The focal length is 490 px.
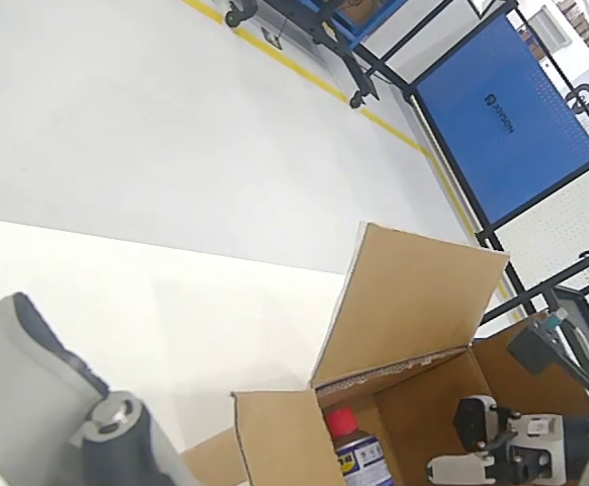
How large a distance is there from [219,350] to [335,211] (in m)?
1.783

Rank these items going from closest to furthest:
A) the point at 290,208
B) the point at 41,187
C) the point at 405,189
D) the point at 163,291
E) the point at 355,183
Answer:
the point at 163,291, the point at 41,187, the point at 290,208, the point at 355,183, the point at 405,189

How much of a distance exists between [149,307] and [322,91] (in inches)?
103.12

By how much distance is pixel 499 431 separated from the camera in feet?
1.419

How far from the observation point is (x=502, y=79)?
135.92 inches

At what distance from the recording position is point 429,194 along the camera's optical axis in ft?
10.750

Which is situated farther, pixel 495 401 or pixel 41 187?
pixel 41 187

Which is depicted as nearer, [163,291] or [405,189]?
[163,291]

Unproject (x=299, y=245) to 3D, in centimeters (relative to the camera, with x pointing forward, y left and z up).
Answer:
(192.6, -2.0, -1.1)

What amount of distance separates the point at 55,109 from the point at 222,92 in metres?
0.784

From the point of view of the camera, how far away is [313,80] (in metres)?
2.894

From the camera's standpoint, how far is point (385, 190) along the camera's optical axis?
2.766 meters

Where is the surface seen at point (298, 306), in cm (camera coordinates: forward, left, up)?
(63.2, -0.5, -8.2)

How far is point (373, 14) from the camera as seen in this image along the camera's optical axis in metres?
3.350

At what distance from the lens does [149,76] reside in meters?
1.886

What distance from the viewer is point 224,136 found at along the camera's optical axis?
200.0 cm

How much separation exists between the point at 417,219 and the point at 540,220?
0.987 meters

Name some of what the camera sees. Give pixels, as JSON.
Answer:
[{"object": "can", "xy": [364, 485]}, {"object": "box", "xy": [418, 384]}]
